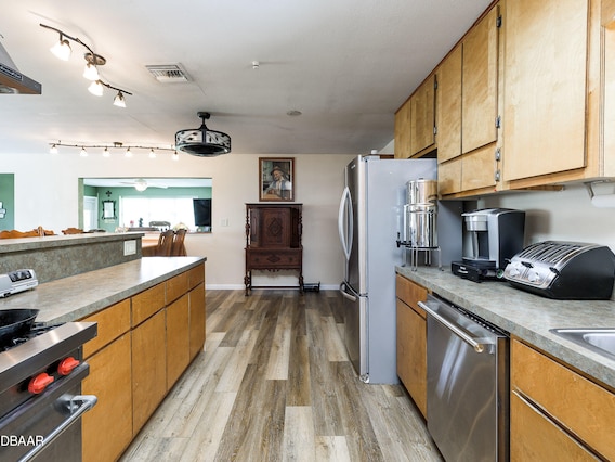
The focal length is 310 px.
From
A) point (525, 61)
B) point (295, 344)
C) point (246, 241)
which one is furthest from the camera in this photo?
point (246, 241)

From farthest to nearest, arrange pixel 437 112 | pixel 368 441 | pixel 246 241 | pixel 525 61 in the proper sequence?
1. pixel 246 241
2. pixel 437 112
3. pixel 368 441
4. pixel 525 61

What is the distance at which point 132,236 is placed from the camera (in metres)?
2.53

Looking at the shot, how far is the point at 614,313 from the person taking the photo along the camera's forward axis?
1.09 meters

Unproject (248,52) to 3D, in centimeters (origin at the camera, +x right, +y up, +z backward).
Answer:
(-41, 124, -211)

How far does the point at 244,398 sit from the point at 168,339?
2.07ft

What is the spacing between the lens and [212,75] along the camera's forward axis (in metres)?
2.43

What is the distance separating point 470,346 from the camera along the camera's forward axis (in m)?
1.19

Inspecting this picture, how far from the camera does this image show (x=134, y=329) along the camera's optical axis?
150 centimetres

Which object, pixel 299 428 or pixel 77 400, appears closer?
pixel 77 400

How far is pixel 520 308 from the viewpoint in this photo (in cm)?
114

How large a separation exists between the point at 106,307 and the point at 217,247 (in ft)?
13.6

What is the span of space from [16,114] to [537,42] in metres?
4.79

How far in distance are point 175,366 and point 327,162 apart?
162 inches

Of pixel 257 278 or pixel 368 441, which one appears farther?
pixel 257 278

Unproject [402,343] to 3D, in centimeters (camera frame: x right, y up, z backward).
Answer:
(63, -75, -205)

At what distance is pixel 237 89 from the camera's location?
2703 mm

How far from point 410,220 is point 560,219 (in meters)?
0.76

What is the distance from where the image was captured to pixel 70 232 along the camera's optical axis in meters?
4.43

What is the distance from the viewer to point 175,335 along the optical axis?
2.03 metres

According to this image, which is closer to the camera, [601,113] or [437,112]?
[601,113]

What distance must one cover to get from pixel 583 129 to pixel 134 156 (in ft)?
19.4

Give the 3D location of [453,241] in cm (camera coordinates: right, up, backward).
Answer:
(106, -8, -224)
